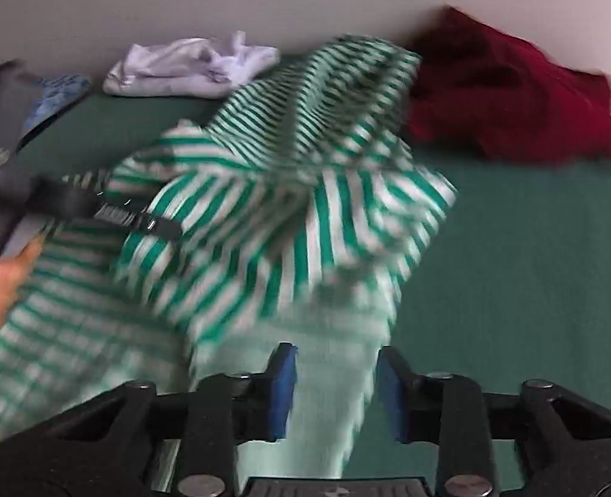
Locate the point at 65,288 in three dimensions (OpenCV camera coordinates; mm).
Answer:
(-196, 32, 329)

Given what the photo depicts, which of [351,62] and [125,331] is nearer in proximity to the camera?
[125,331]

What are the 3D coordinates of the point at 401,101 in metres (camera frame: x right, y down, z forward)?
(0.099, -0.154, 0.448)

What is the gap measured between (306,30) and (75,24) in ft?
1.603

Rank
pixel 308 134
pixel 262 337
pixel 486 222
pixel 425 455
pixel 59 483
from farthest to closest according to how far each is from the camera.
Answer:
pixel 308 134 > pixel 486 222 > pixel 262 337 > pixel 425 455 > pixel 59 483

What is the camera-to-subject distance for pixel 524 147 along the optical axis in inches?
13.99

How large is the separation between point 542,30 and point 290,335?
494 millimetres

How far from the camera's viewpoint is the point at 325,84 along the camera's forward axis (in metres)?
0.499

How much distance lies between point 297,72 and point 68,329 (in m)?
0.397

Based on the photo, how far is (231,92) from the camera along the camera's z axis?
1.763ft

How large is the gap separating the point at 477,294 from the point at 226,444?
259 millimetres

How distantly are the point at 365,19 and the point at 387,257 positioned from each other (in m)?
0.412

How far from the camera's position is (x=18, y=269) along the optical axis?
0.252 m

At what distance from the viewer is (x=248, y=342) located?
270mm

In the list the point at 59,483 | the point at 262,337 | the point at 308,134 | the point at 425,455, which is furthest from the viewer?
the point at 308,134

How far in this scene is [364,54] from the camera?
0.503 meters

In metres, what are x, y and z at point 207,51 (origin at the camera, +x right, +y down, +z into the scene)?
(-0.133, -0.257, 0.547)

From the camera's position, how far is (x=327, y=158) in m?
0.394

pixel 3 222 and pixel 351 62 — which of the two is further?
pixel 351 62

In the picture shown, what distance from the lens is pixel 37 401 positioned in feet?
0.846

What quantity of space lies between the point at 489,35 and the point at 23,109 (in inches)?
19.08

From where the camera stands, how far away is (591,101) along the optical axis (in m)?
0.390
